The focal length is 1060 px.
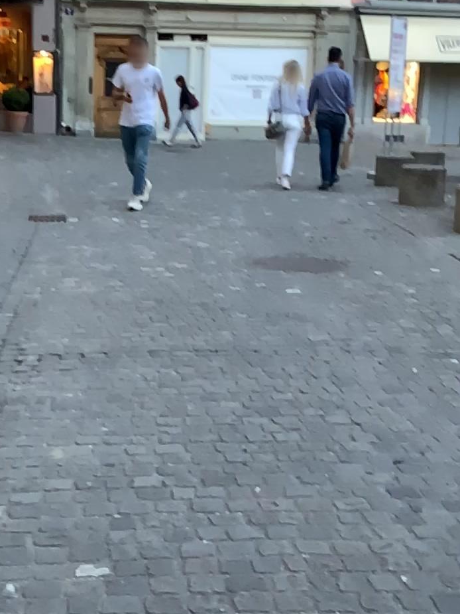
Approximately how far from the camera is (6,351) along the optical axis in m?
4.87

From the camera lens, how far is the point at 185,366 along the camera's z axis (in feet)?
15.6

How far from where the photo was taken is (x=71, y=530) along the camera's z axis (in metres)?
3.04

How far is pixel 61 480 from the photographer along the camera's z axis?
3407 mm

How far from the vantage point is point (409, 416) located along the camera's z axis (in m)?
4.18

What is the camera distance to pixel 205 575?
2.79 m

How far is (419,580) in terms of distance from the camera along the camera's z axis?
2.80m

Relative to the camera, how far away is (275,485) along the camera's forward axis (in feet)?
11.2
